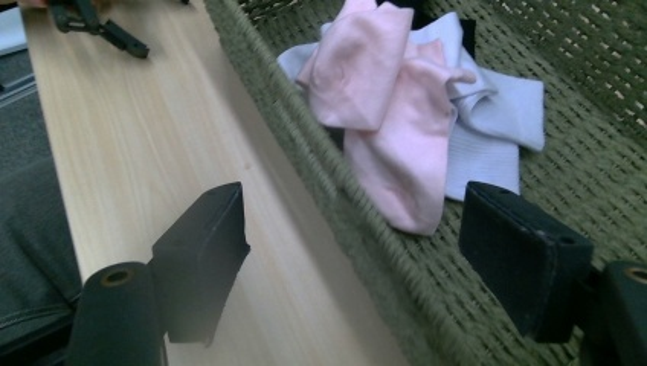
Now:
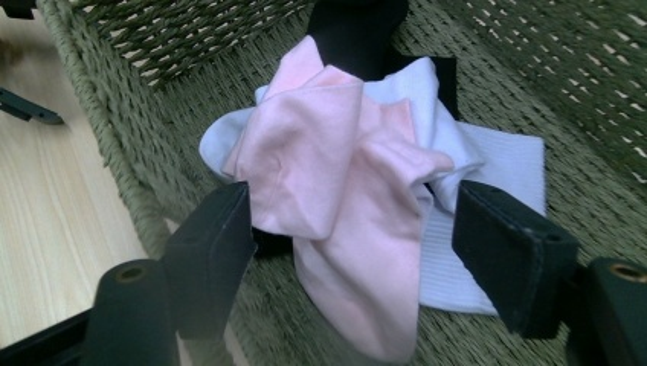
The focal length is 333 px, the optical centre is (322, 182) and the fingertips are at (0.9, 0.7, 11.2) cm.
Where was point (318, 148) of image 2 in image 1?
[376, 57]
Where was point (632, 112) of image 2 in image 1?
[613, 59]
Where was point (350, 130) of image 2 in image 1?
[401, 44]
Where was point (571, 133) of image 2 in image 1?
[565, 82]
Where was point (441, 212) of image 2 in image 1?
[462, 128]
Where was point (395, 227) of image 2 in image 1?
[429, 126]
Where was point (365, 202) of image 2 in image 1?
[405, 108]
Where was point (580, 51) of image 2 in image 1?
[574, 12]
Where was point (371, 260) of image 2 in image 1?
[409, 150]
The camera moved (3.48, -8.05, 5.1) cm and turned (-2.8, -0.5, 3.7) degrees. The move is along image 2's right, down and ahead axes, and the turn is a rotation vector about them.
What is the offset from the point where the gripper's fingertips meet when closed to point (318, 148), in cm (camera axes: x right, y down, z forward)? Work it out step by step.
Match in image 1: (376, 57)
Lens distortion: small
Without the rotation = (376, 57) rotated by (2.8, 0.5, -3.7) degrees = (371, 34)
Disparity in y = 34 − 148 = -114 px
Pixels from centre = 34 − 182 = -148 px
Depth = (focal length × move down − pixels from centre × move ahead) / disparity = (333 × (-8.05) − (-148) × 5.1) / (-114) = (-2680.65 − (-754.8)) / (-114) = -1925.85 / (-114) = 16.9 cm
Right of the camera = (x − centre x) × depth / focal length = (318 − 322) × 16.9 / 333 = -0.2 cm
Down from the camera = (y − centre y) × depth / focal length = (148 − 182) × 16.9 / 333 = -1.7 cm
Offset = (right, down, depth) − fingertips = (-0.2, -1.7, 16.9) − (0.9, 0.7, 11.2) = (-1.1, -2.4, 5.7) cm
Between the fingers? no
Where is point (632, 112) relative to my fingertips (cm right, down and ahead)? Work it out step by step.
Match in image 1: (613, 59)
Lens distortion: small
Without the rotation = (613, 59) rotated by (2.8, 0.5, -3.7) degrees = (615, 20)
Disparity in y = 20 − 112 = -92 px
Pixels from centre = 20 − 182 = -162 px
Depth = (focal length × move down − pixels from centre × move ahead) / disparity = (333 × (-8.05) − (-162) × 5.1) / (-92) = (-2680.65 − (-826.2)) / (-92) = -1854.45 / (-92) = 20.2 cm
Right of the camera ≈ 19.0 cm
Down from the camera ≈ -4.3 cm
Offset = (right, down, depth) − fingertips = (19.0, -4.3, 20.2) − (0.9, 0.7, 11.2) = (18.1, -5.0, 9.0) cm
Between the fingers? no
